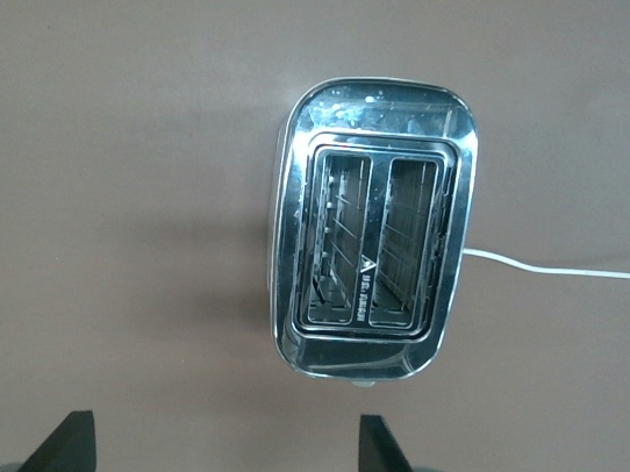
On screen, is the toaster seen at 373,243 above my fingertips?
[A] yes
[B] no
[A]

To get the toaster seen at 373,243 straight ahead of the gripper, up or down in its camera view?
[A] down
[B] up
[B]

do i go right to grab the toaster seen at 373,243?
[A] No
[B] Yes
[B]

